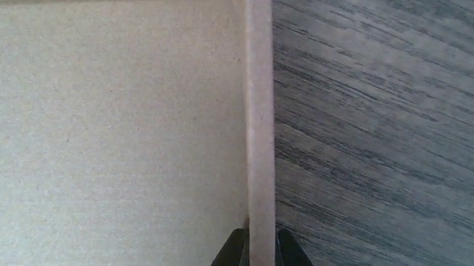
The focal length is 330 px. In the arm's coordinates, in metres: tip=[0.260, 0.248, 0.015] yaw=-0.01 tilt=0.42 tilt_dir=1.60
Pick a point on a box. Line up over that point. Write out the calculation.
Box: at (131, 118)
Spot straight below the gripper: (260, 249)
Error right in the image ≈ -0.038 m
Error up in the image ≈ 0.038 m
Image right, in the arm's axes = (cos(yaw), sin(yaw)) = (cos(-0.01), sin(-0.01)) = (1.000, -0.010)
Image up, in the arm's axes = (-sin(yaw), cos(yaw)) = (0.010, 1.000)
Move = error right × image right + error up × image up = -0.038 × (1.000, -0.010) + 0.038 × (0.010, 1.000) = (-0.038, 0.038) m
Target = tip + move = (0.260, 0.248) + (-0.038, 0.038) = (0.222, 0.286) m
Distance to move = √((-0.038)² + 0.038²) = 0.054 m
Lined up before moving (within 0.02 m)? 0.054 ≥ 0.02, so no
